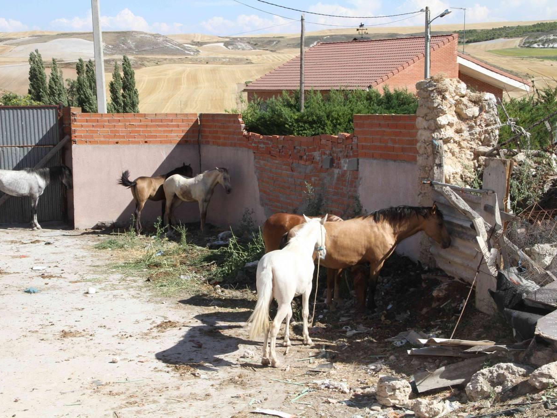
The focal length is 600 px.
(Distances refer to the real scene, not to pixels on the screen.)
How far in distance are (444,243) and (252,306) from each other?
8.68 feet

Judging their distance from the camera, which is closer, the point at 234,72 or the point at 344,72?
the point at 344,72

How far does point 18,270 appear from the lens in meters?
9.92

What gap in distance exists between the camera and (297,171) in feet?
34.1

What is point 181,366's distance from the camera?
5986mm

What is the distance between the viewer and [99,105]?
50.3 feet

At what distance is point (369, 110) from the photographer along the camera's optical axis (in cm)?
1326

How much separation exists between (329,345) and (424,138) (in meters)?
2.79

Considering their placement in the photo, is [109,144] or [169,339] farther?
[109,144]

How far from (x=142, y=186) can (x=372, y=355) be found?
8065mm

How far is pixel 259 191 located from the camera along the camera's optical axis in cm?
1189

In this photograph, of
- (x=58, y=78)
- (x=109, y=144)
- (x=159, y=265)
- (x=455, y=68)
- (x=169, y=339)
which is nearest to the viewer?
(x=169, y=339)

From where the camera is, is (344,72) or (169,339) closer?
(169,339)

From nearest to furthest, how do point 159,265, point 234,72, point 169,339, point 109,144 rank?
point 169,339
point 159,265
point 109,144
point 234,72

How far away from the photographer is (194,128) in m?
14.2

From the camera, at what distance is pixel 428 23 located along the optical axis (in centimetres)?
1907

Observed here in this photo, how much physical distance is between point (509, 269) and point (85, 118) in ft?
33.9

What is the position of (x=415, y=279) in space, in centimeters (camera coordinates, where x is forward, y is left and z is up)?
(763, -172, -89)

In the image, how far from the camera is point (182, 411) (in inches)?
195

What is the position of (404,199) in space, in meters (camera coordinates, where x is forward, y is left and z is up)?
(7.96, -1.66, 0.13)

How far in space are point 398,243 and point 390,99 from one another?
8.57 metres

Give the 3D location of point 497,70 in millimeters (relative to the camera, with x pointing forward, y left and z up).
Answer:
(25928, -9364, 5898)

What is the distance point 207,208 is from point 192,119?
7.30 feet
